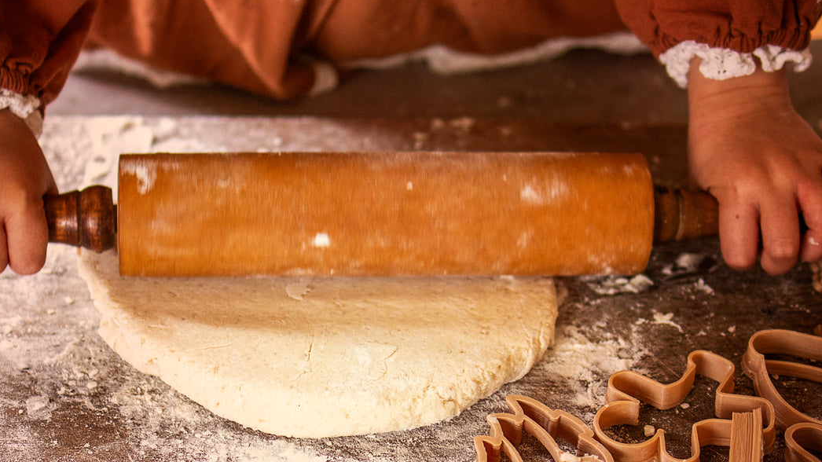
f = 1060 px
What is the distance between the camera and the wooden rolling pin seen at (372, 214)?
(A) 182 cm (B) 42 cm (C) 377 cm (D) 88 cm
(B)
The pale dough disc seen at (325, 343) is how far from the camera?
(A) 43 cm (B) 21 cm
(A)
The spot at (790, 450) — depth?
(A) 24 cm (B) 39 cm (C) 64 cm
(B)
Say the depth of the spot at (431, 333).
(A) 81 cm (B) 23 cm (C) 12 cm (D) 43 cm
(D)
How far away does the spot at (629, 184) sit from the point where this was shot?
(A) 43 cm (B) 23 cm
(A)
